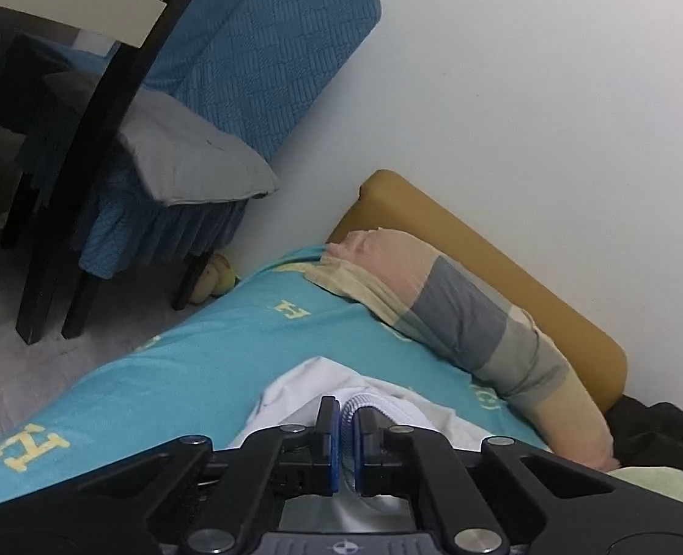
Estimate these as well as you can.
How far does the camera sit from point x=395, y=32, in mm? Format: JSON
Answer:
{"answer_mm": 1107}
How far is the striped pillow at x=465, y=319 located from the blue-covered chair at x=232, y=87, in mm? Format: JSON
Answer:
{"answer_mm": 756}
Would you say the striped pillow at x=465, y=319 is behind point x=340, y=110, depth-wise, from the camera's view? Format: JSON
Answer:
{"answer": false}
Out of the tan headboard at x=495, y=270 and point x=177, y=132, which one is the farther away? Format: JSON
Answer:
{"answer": "tan headboard at x=495, y=270"}
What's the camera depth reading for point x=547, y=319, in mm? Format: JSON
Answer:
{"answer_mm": 1019}
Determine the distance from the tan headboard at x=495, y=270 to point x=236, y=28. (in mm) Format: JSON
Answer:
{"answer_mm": 878}
